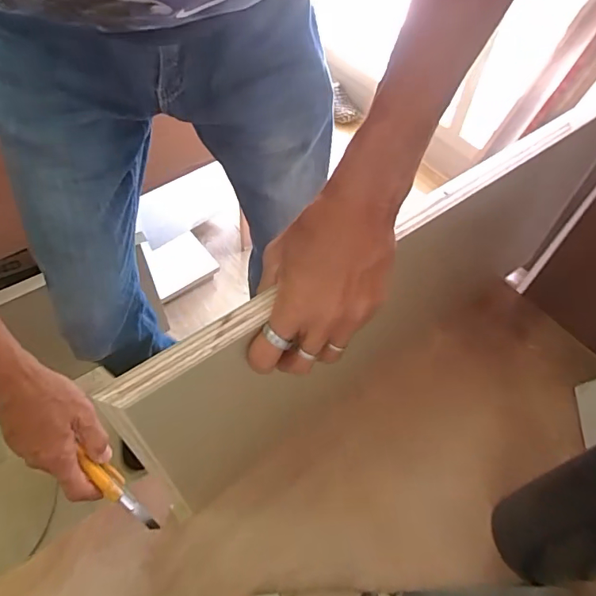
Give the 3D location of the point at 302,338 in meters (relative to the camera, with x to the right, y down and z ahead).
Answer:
(0.002, 0.025, 0.313)

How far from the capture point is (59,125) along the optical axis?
0.445 metres

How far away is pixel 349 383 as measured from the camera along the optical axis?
632mm

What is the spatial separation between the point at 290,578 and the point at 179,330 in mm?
765

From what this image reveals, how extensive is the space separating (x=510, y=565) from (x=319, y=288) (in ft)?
1.361

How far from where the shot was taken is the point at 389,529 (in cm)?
53.6

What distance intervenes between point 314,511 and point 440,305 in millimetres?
348

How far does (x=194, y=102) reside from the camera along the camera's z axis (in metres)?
0.487

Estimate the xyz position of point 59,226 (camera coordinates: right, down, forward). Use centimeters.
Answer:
(-25.6, -7.8, 48.9)

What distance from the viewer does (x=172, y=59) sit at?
424mm

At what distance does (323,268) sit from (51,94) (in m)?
0.331

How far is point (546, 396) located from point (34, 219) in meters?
0.663

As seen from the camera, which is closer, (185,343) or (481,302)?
(185,343)

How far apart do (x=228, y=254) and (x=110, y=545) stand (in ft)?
2.967

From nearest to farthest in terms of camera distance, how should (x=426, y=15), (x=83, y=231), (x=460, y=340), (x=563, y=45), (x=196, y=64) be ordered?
1. (x=426, y=15)
2. (x=196, y=64)
3. (x=83, y=231)
4. (x=460, y=340)
5. (x=563, y=45)

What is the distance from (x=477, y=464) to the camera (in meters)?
0.594

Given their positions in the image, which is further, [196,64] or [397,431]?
[397,431]

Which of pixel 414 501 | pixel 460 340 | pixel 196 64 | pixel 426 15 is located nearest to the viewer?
pixel 426 15

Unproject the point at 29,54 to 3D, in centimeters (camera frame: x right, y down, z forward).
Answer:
(-24.8, -22.5, 40.6)

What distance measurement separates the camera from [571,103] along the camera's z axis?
0.901m

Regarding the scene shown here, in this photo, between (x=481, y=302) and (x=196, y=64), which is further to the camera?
(x=481, y=302)

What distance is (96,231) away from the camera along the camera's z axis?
0.512 m

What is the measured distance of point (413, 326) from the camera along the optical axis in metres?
0.700
